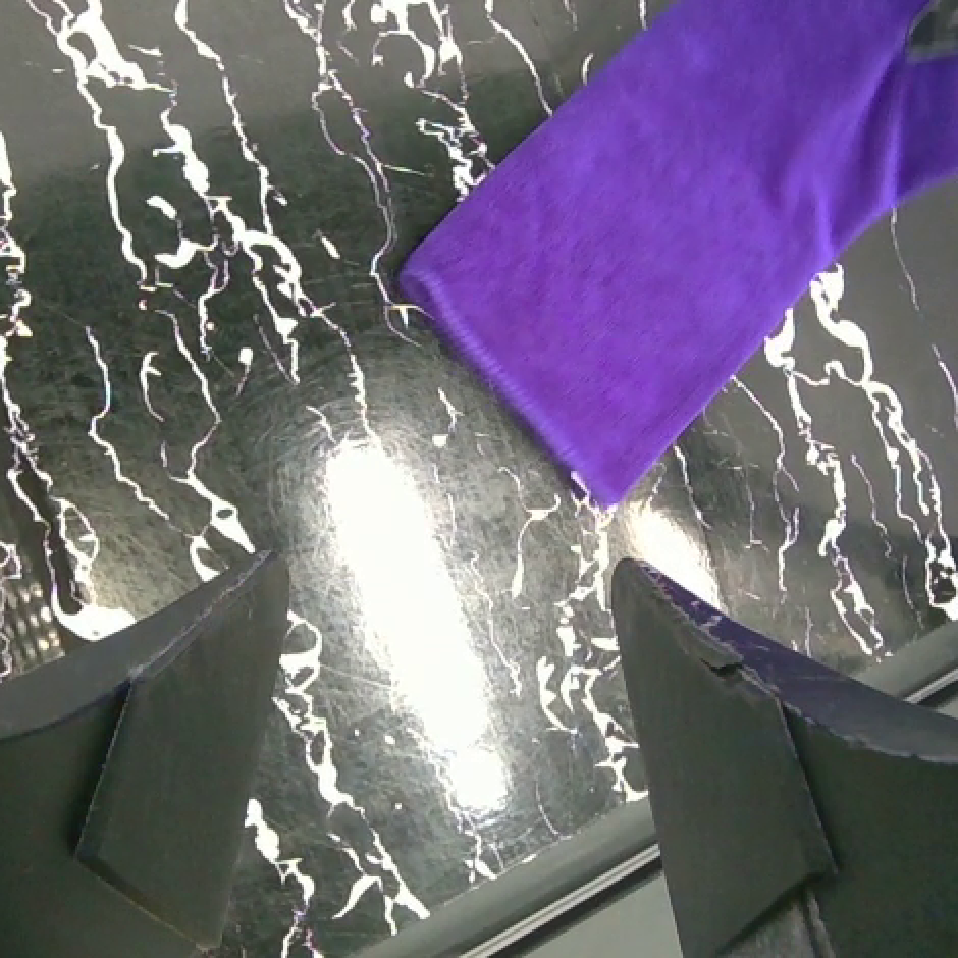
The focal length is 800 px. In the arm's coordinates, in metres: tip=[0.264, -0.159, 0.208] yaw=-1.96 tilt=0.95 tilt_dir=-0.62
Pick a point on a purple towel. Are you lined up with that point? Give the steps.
Purple towel: pixel (634, 249)
Going straight down, the gripper lands at: (312, 540)
Error right in the image ≈ 0.140 m
Error up in the image ≈ 0.133 m
Image right, in the arm's axes = (cos(yaw), sin(yaw)) = (cos(-1.96), sin(-1.96)) = (-0.379, -0.925)
Image up, in the arm's axes = (-sin(yaw), cos(yaw)) = (0.925, -0.379)
Move = error right * image right + error up * image up = 0.140 * (-0.379, -0.925) + 0.133 * (0.925, -0.379) = (0.070, -0.180) m
New position = tip + move = (0.264, -0.159) + (0.070, -0.180) = (0.334, -0.339) m
Length of the move = sqrt(0.070^2 + (-0.180)^2) = 0.193 m
Lined up (within 0.02 m)? 0.193 >= 0.02, so no
